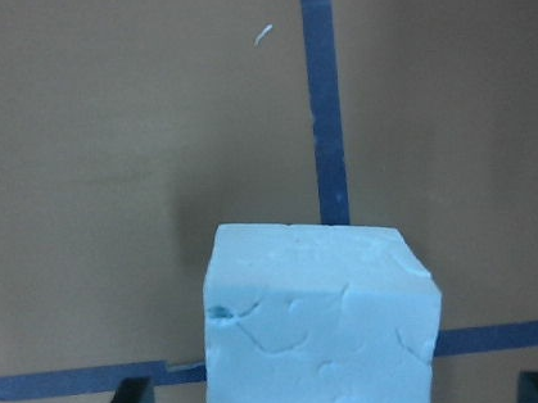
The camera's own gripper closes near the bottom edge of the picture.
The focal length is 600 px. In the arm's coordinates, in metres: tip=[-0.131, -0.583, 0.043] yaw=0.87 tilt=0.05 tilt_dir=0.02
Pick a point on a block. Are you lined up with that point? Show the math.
Block: pixel (324, 312)
Where the gripper would land: (332, 387)
Error right in the picture: about -0.002 m
Error up in the picture: about 0.026 m
Picture right, in the arm's axes = (cos(yaw), sin(yaw)) = (cos(0.87), sin(0.87)) = (0.645, 0.764)
Picture up, in the arm's axes = (-sin(yaw), cos(yaw)) = (-0.764, 0.645)
Move = error right * picture right + error up * picture up = -0.002 * (0.645, 0.764) + 0.026 * (-0.764, 0.645) = (-0.021, 0.015) m
Goal = tip + move = (-0.131, -0.583) + (-0.021, 0.015) = (-0.152, -0.568) m
Distance to move = sqrt((-0.021)^2 + 0.015^2) = 0.026 m
Lined up (within 0.02 m)? 0.026 >= 0.02, so no
